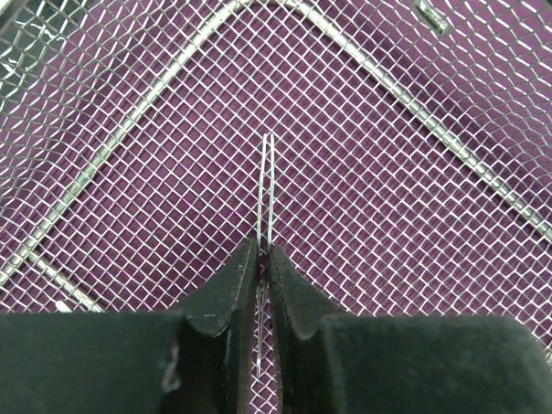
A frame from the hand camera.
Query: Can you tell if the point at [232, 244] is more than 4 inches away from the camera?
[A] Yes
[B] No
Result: [A]
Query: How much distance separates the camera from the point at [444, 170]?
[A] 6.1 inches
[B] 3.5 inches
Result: [A]
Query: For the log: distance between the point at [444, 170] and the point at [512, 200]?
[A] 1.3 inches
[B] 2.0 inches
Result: [A]
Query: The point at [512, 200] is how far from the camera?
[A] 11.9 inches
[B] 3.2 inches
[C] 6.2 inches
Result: [C]
